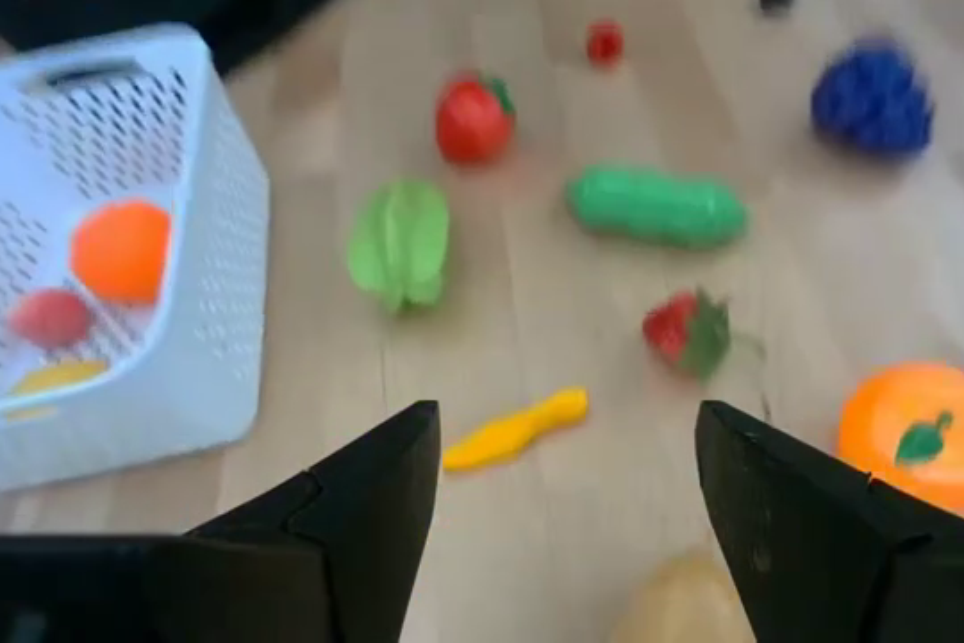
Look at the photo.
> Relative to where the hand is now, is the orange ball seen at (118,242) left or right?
left
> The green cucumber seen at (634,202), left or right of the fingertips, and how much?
right by 4 cm
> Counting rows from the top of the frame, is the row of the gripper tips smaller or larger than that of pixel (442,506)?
smaller
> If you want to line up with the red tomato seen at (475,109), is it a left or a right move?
left
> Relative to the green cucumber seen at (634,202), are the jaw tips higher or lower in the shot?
lower
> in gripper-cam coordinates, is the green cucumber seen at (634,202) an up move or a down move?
up
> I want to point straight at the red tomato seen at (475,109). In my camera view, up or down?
up
